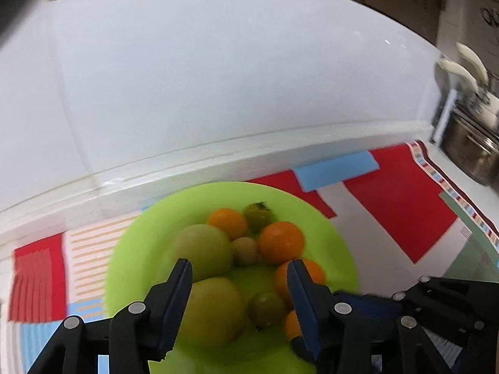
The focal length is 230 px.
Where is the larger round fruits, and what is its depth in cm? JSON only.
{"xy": [205, 254], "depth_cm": 16.8}
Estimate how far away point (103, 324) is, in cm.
7.0
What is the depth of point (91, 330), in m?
0.066
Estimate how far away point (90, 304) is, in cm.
17.1
